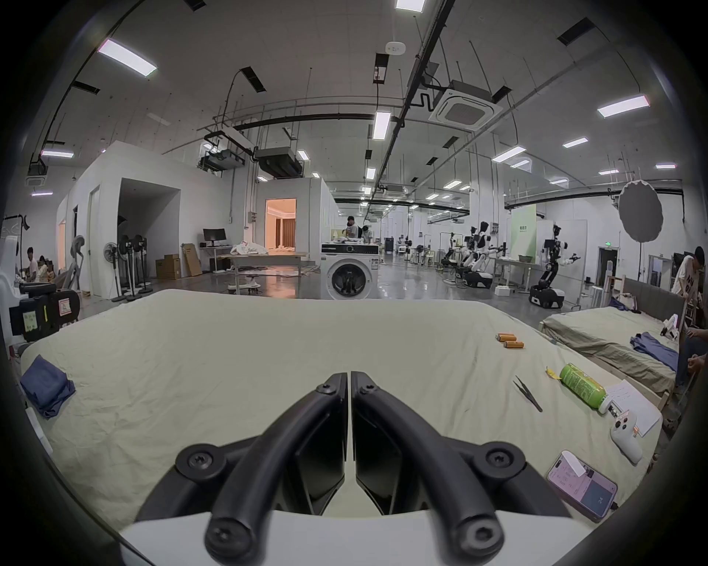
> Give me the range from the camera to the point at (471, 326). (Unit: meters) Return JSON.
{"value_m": 0.717}
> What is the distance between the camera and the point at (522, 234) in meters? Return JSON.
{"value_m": 4.074}
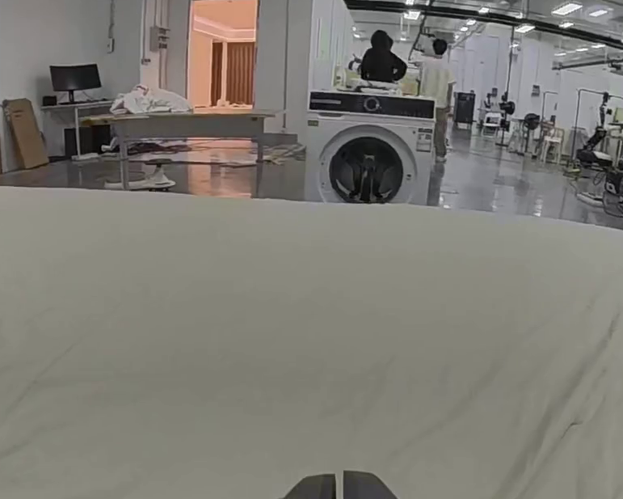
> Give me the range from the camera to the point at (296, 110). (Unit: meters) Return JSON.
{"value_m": 6.862}
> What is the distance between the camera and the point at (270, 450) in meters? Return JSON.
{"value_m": 0.328}
